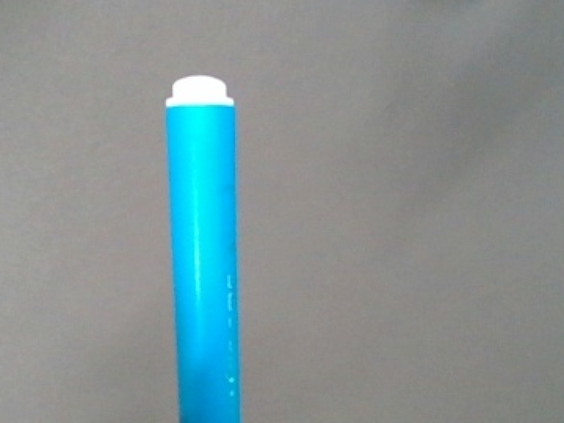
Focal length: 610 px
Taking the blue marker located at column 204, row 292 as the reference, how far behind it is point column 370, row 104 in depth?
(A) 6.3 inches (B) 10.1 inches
B
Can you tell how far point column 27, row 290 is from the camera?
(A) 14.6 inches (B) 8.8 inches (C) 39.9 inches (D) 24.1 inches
A
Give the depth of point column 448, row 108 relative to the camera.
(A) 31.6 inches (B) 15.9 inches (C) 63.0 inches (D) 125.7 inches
B
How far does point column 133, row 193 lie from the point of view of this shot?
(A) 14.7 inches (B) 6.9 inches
A
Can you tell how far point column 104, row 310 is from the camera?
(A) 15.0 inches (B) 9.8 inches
A
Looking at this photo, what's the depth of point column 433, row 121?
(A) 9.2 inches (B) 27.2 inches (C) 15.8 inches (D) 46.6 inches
C
